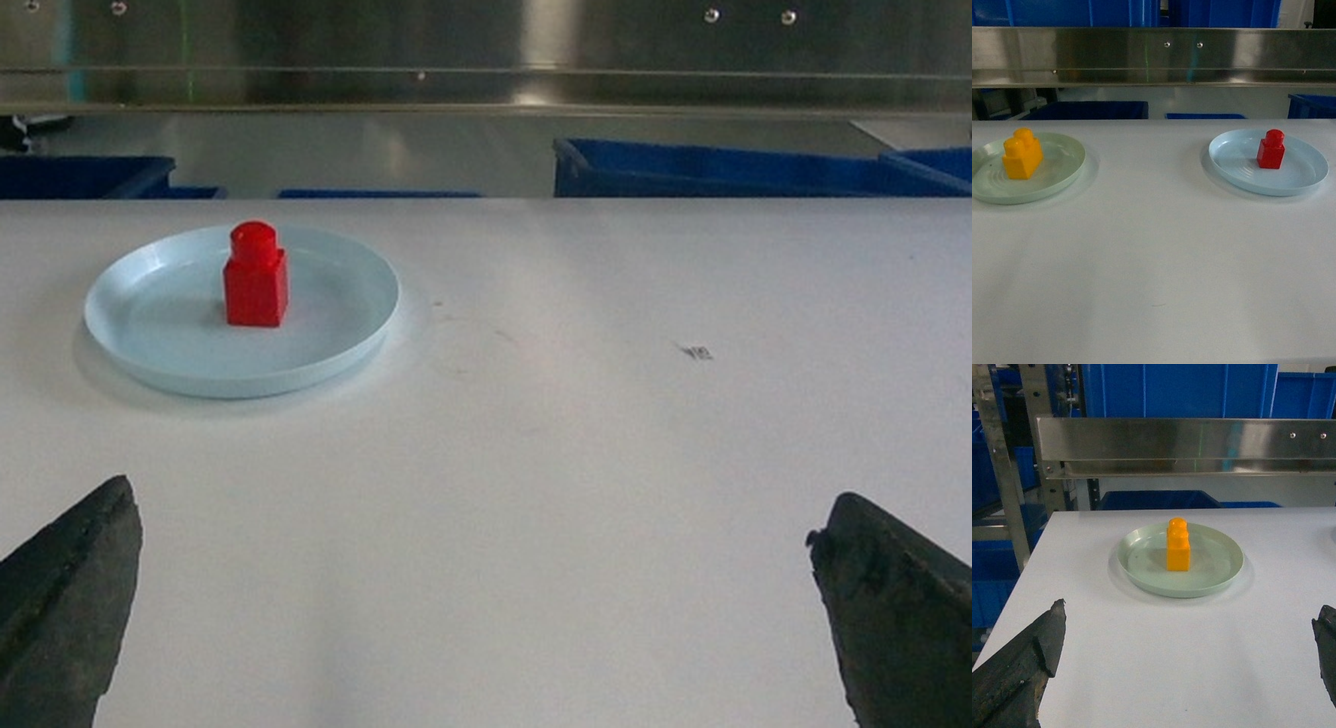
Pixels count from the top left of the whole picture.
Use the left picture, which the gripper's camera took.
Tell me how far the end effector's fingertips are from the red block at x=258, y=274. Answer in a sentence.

The red block at x=258, y=274 is located 14.6 in from the end effector's fingertips.

